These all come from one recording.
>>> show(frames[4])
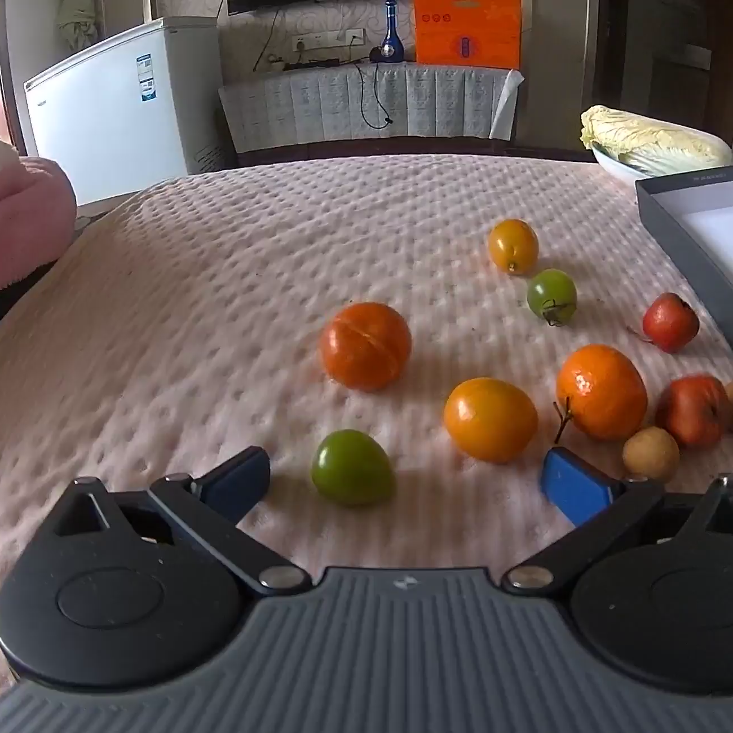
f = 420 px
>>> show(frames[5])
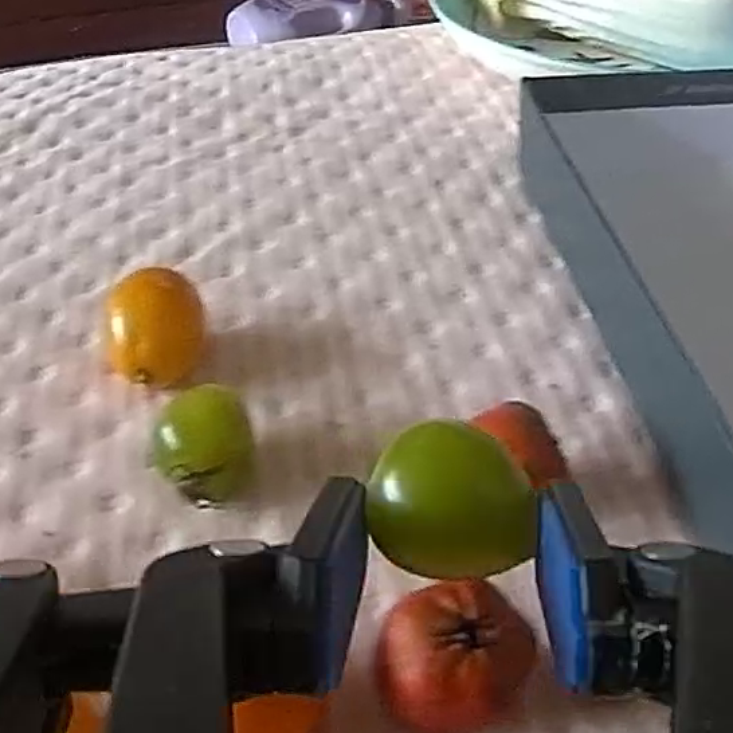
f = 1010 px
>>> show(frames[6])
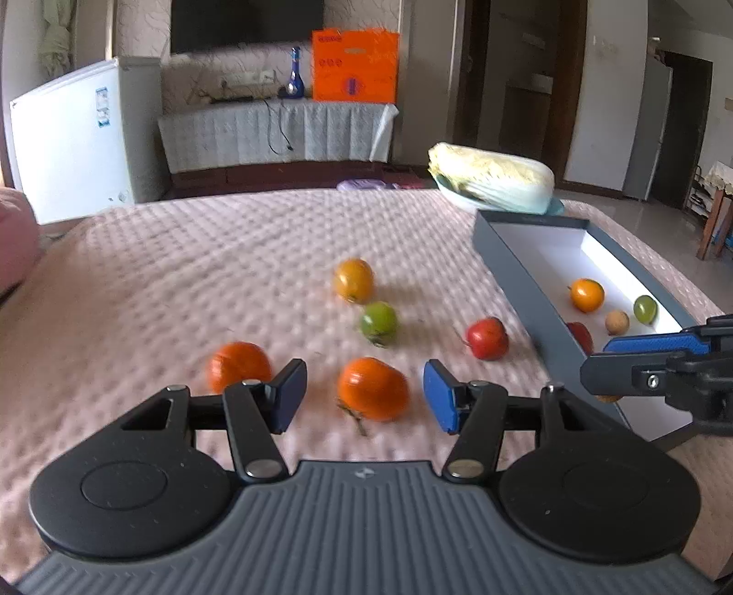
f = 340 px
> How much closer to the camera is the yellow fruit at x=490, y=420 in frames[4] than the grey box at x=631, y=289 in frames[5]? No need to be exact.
0.13 metres
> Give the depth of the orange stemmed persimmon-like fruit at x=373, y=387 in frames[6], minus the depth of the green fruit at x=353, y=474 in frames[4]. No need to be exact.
0.04 metres
